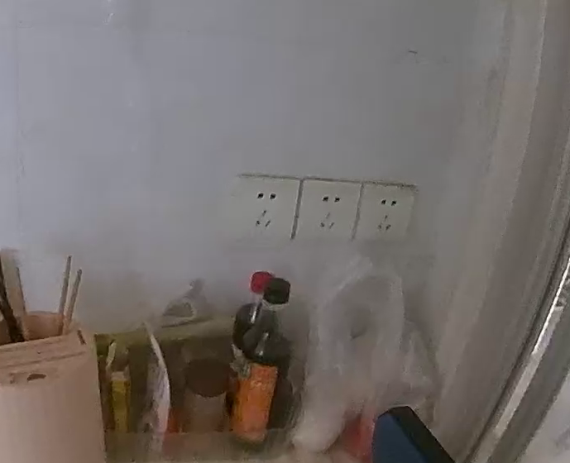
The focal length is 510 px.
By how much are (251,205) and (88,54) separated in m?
0.258

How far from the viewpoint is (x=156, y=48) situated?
1.682ft

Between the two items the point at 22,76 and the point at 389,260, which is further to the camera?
the point at 389,260

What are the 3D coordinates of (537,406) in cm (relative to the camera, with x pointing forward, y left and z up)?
(59.1, -34.8, -21.6)

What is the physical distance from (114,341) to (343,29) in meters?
0.459

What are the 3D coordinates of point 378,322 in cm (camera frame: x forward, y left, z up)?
(59.2, -11.3, -10.4)

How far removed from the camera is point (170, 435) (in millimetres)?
559

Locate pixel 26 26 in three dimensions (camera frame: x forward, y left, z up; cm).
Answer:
(46.1, 26.1, 22.6)

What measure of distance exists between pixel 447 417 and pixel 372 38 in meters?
0.505

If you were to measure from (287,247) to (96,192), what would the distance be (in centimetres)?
24.6

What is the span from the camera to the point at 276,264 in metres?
0.654

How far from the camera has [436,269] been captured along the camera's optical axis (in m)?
0.706

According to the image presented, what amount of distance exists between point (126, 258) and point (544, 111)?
53.3 centimetres

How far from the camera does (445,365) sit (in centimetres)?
66.5

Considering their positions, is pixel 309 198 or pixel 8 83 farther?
pixel 309 198

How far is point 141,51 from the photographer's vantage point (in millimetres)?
510

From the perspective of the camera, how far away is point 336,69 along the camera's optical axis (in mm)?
574

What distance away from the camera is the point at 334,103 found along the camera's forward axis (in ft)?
1.942

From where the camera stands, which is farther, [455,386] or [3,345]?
[455,386]

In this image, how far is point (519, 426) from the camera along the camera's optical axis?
1.997 feet

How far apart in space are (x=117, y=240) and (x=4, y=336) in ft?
0.601
